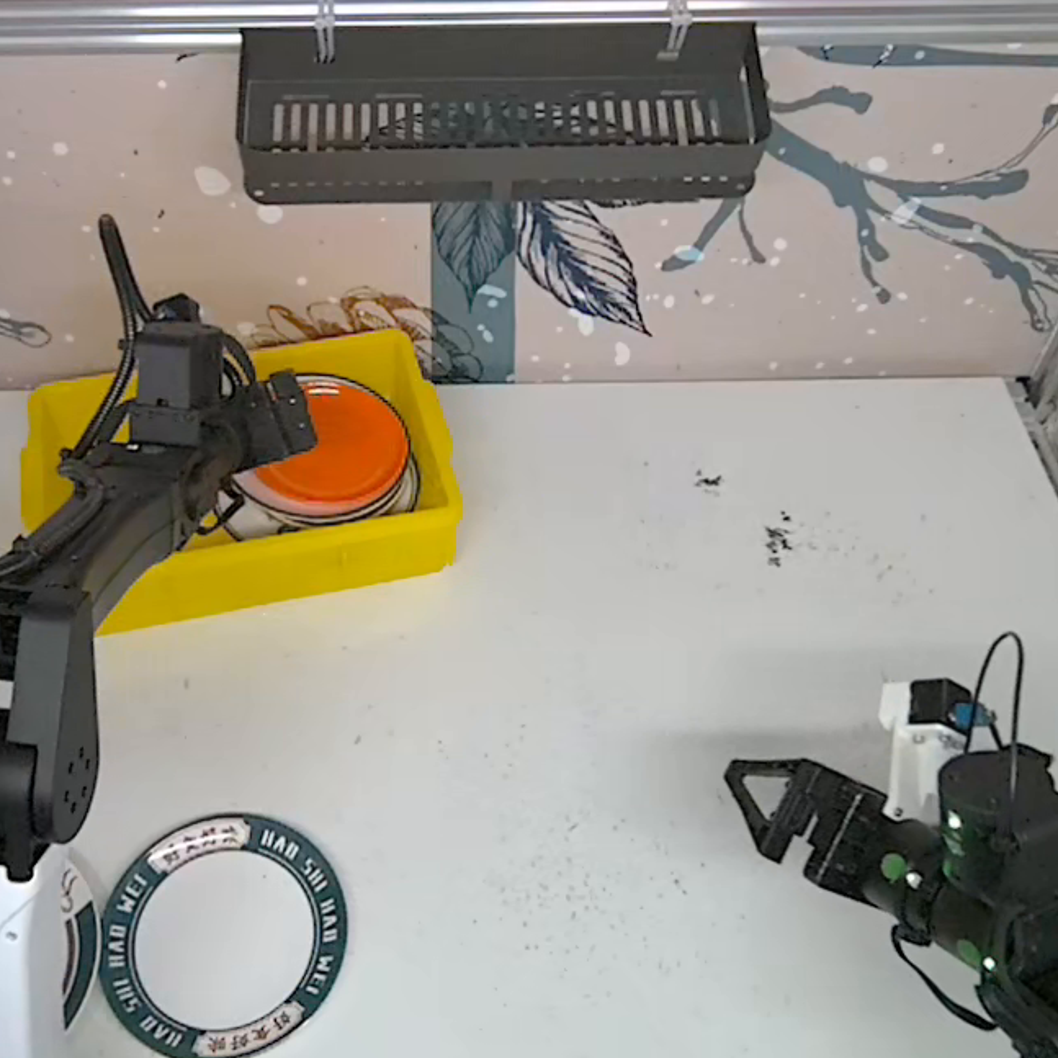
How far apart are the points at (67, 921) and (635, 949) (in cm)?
41.8
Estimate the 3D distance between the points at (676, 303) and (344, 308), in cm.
34.4
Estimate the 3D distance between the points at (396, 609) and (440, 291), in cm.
34.1
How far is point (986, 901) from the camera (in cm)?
62.0
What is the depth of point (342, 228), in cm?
115.3
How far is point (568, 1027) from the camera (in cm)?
84.4
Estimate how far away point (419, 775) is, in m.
0.972
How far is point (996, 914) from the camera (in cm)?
61.0
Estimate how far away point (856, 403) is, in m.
1.258
